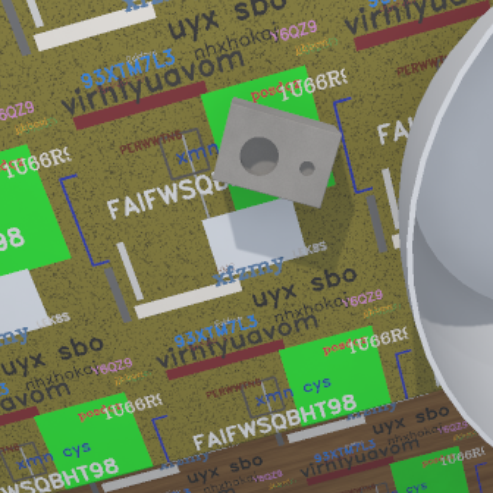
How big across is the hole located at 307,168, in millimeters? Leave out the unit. 8
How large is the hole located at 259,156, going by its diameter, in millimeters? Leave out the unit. 22
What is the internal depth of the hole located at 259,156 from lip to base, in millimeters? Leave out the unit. 13
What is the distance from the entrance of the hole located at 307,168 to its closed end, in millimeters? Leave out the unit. 4
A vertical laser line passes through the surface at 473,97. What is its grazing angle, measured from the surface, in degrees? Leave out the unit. 90
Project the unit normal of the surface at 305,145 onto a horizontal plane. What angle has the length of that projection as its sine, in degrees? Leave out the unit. 0
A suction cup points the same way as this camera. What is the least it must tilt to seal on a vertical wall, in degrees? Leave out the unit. 74
